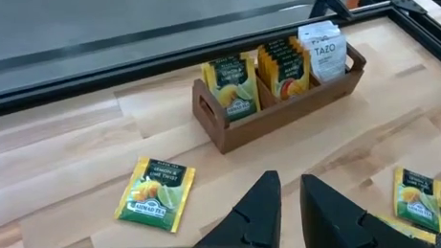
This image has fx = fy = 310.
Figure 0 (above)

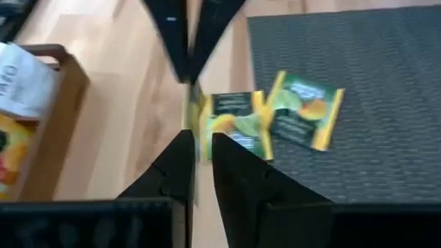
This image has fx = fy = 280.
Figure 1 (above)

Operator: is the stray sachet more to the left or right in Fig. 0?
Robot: left
